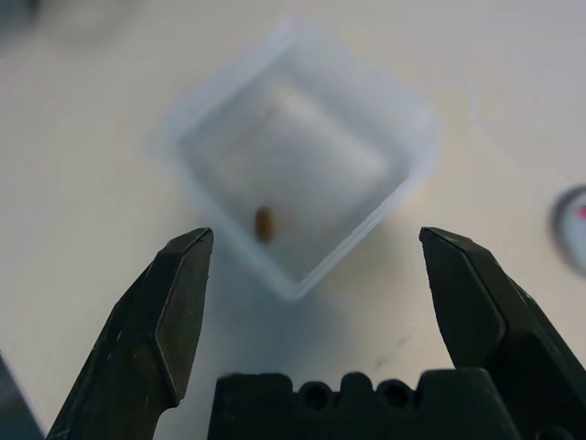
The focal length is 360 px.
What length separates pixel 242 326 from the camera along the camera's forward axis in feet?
0.59

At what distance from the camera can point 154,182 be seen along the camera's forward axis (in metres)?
0.22

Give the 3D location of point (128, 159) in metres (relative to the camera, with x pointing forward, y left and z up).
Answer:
(0.228, 0.101, 0.038)

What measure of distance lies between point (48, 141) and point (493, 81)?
0.29m

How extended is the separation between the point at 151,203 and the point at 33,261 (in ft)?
0.25

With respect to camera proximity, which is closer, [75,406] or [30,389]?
[75,406]

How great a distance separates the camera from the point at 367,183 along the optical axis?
201 mm

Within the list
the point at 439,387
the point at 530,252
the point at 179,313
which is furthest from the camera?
the point at 530,252

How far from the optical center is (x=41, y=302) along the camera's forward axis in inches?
7.83

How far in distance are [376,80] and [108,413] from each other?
8.58 inches

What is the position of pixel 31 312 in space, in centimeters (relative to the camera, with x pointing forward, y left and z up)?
(19.8, 14.1, -5.1)

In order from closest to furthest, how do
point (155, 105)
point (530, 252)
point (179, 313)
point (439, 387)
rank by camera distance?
point (439, 387) < point (179, 313) < point (530, 252) < point (155, 105)

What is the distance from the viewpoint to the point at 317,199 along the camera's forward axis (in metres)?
0.20

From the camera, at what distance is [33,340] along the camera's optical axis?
191 mm

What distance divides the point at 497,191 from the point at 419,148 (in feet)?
0.15

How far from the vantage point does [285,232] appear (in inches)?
7.74

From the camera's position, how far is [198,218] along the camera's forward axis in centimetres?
20.6

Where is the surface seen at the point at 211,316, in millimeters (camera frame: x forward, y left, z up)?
(185, 39, -50)

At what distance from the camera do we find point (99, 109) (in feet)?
0.81

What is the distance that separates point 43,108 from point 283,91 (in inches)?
6.84

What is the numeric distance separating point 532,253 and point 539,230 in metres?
0.01

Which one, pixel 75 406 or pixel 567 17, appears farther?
pixel 567 17

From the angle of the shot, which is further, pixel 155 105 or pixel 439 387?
pixel 155 105
